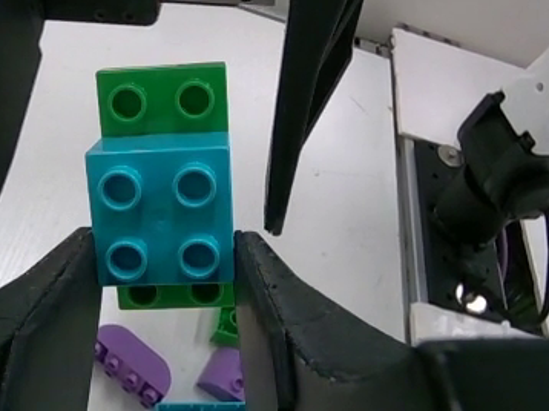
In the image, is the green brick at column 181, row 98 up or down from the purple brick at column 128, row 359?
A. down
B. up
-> B. up
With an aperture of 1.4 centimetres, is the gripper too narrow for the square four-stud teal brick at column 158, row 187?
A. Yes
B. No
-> A. Yes
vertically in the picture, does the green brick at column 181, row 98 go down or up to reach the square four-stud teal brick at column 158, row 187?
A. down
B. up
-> A. down
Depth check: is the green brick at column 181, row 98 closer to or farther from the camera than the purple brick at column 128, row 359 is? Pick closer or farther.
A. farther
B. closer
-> B. closer
